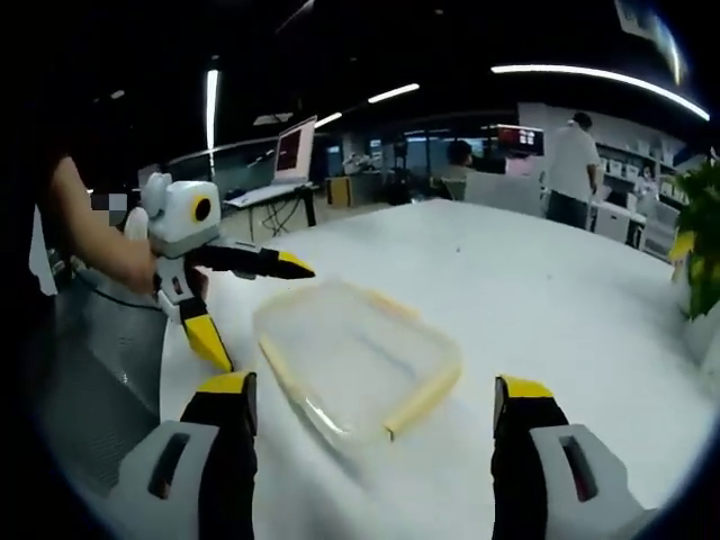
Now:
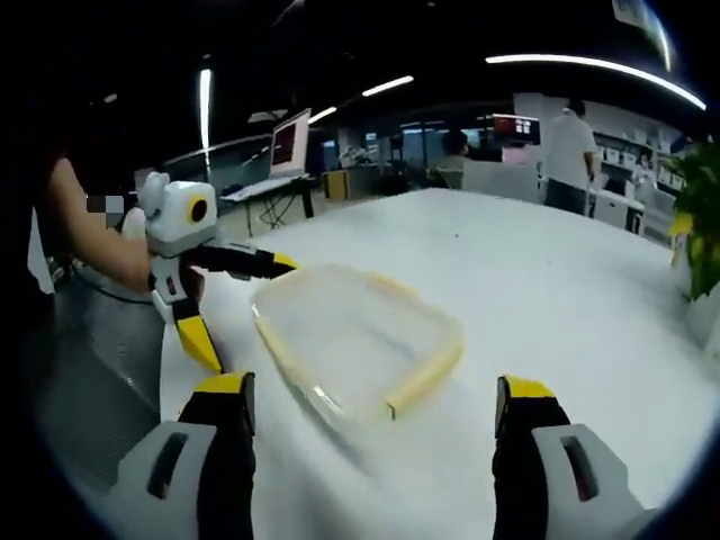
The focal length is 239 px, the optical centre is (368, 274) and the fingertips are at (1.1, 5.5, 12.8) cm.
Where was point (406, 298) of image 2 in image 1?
[407, 320]
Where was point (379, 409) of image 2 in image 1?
[379, 427]
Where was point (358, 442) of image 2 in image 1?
[357, 459]
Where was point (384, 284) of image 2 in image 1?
[385, 303]
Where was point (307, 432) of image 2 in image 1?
[308, 446]
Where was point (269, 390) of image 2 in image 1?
[271, 402]
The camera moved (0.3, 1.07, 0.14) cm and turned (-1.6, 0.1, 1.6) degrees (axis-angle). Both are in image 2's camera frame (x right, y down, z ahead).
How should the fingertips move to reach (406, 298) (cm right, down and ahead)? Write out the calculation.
Match in image 1: (407, 320)
Lens distortion: too large to triangulate
Estimated depth ~ 19.3 cm
Right of the camera = (x - centre x) * depth / focal length = (406 - 368) * 19.3 / 239 = 3.1 cm
Down from the camera = (y - centre y) * depth / focal length = (298 - 274) * 19.3 / 239 = 1.9 cm
From the fingertips = (right, down, depth) - fingertips = (3.1, 1.9, 19.3) - (1.1, 5.5, 12.8) = (2.0, -3.6, 6.5) cm
Would closing now pinch that exact spot? no
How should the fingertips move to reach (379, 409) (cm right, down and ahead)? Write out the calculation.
Match in image 1: (379, 427)
Lens distortion: too large to triangulate
Estimated depth ~ 16.8 cm
Right of the camera ~ 0.9 cm
Down from the camera ~ 10.8 cm
From the fingertips = (right, down, depth) - fingertips = (0.9, 10.8, 16.8) - (1.1, 5.5, 12.8) = (-0.2, 5.3, 4.0) cm
Would closing now pinch that exact spot? no
